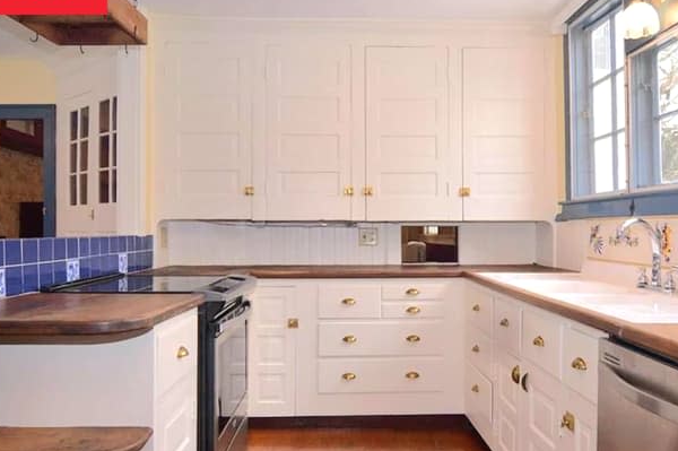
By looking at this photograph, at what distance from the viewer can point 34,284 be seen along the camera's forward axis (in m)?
2.02

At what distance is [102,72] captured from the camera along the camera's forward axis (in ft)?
11.4

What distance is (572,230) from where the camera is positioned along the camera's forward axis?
2.89 m

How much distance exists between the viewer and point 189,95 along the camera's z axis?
10.4 ft

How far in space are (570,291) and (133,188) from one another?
2346 mm

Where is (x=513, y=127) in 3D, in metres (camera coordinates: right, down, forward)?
(1.03, -0.58, 3.11)

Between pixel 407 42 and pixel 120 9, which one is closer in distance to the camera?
pixel 120 9

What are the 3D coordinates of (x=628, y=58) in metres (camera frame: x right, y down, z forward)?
(1.30, -0.75, 2.34)

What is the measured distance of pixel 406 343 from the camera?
2.89 meters

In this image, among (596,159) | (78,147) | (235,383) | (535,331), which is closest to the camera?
(535,331)

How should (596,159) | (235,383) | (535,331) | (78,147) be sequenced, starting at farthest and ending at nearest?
(78,147) > (596,159) > (235,383) > (535,331)

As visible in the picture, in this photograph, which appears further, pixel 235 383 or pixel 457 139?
pixel 457 139

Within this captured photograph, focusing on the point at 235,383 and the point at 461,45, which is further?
the point at 461,45

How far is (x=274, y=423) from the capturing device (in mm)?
2991

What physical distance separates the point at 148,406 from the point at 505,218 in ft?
7.42

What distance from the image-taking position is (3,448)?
1.39m

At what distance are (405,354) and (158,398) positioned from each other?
159 centimetres

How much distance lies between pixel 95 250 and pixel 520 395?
1984 millimetres

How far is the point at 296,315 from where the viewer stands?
9.56 ft

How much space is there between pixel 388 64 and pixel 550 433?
220 centimetres

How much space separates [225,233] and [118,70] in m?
1.09

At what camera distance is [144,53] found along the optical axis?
124 inches

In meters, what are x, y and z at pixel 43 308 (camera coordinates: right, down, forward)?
(-0.87, 0.25, 1.64)
